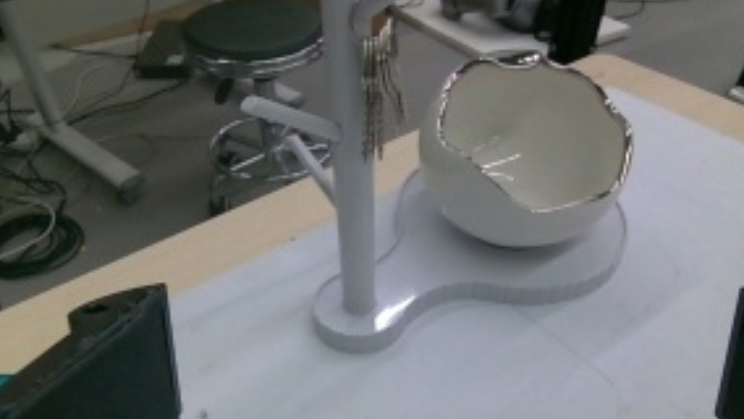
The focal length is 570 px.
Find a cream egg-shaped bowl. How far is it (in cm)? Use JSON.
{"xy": [527, 134], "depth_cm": 40.8}
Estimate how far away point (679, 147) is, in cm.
51.5
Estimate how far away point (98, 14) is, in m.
1.567
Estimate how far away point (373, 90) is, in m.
0.235
